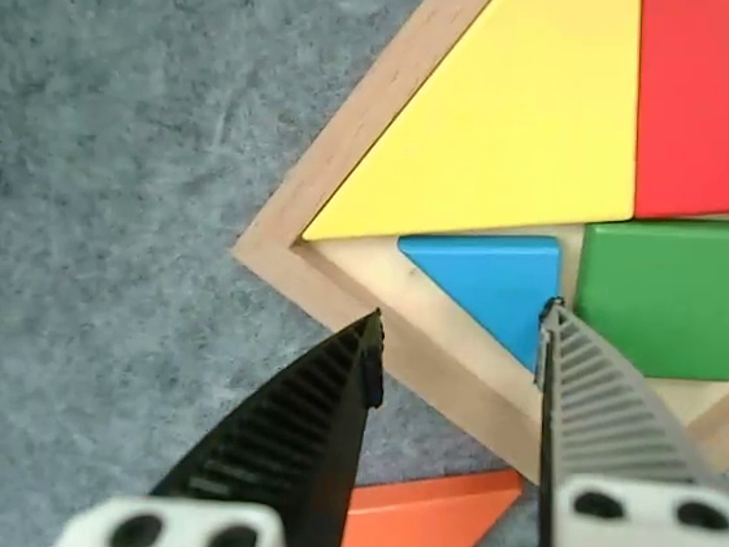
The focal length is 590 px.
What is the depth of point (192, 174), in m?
0.133
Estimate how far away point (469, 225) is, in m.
0.122
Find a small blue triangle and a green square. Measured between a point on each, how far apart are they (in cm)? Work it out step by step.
Small blue triangle: at (500, 277), depth ≈ 12.7 cm
Green square: at (668, 286), depth ≈ 12.2 cm
Gap in the image plane ≈ 3.4 cm
Depth gap = 12.7 − 12.2 = 0.5 cm
Straight-line distance = √(gap in the image plane² + depth gap²) = √(3.4² + 0.5²) = 3.4 cm
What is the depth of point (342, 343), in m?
0.116
